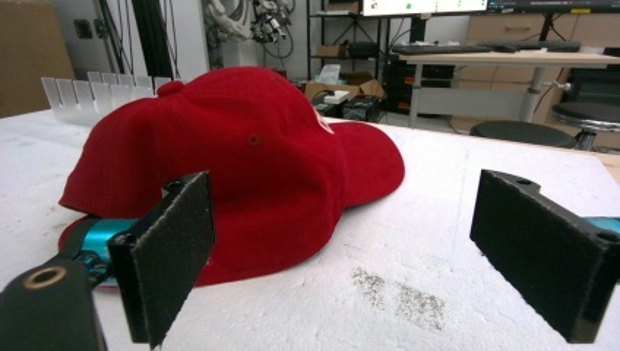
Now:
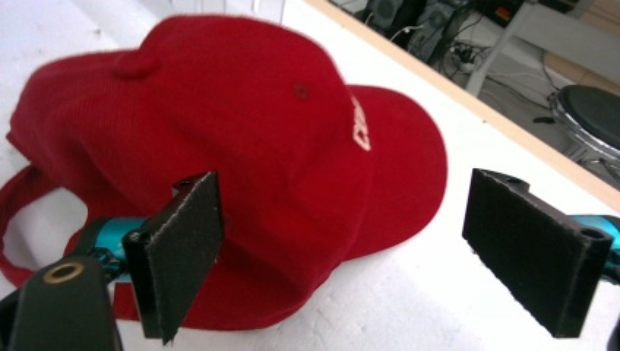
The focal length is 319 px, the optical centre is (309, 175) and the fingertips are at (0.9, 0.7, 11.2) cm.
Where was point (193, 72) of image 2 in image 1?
[207, 81]
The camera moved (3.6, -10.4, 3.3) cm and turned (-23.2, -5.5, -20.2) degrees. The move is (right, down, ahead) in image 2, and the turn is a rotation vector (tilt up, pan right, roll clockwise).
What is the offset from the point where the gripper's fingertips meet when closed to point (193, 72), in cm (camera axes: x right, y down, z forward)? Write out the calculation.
In image 1: (207, 81)
Lens distortion: small
With the camera's turn undone = (207, 81) rotated by (23.2, 5.5, 20.2) degrees = (291, -117)
Parallax in y = -117 - 72 = -189 px
Pixels from centre = -117 - 175 = -292 px
Depth = (focal length * move down - pixels from centre * move ahead) / parallax = (319 * (-10.4) - (-292) * 3.3) / (-189) = (-3317.6 - (-963.6)) / (-189) = -2354 / (-189) = 12.5 cm
Right of the camera = (x - centre x) * depth / focal length = (193 - 309) * 12.5 / 319 = -4.5 cm
Down from the camera = (y - centre y) * depth / focal length = (72 - 175) * 12.5 / 319 = -4.0 cm
Offset = (right, down, depth) - fingertips = (-4.5, -4.0, 12.5) - (0.9, 0.7, 11.2) = (-5.4, -4.7, 1.3) cm
Between the fingers? no
